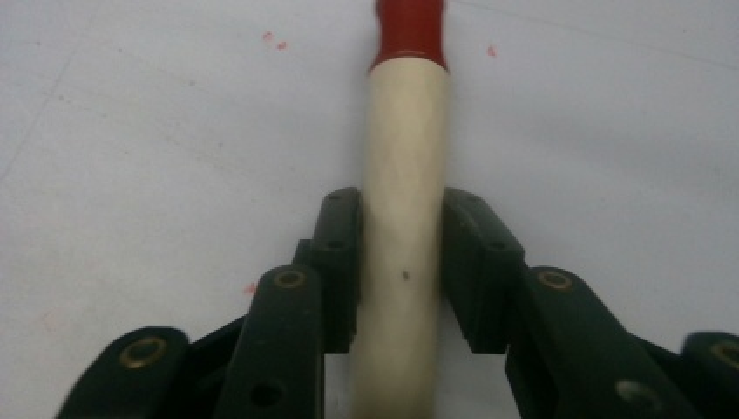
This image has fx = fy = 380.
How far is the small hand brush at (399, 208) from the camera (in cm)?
9.0
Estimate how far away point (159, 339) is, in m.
0.061
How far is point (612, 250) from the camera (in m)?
0.113
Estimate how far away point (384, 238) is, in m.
0.086
